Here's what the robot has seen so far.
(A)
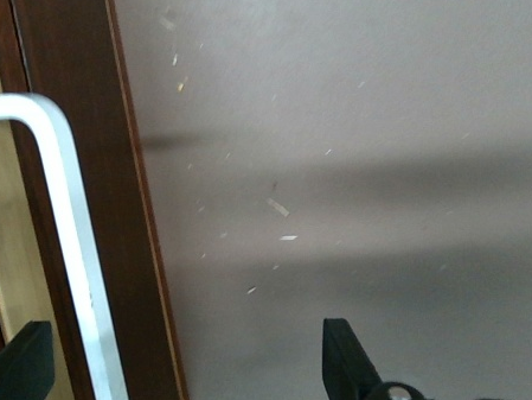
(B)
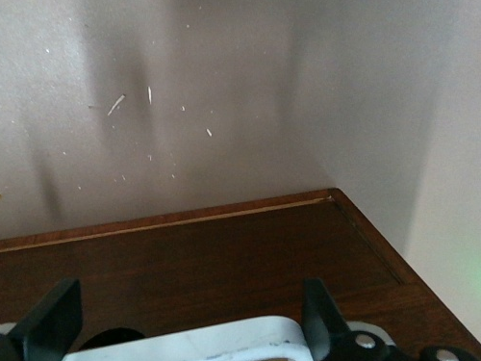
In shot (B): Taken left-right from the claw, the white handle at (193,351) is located 3 millimeters to the right.
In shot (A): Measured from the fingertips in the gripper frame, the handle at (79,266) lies 42 millimeters to the left, 23 millimeters up and 10 millimeters forward.
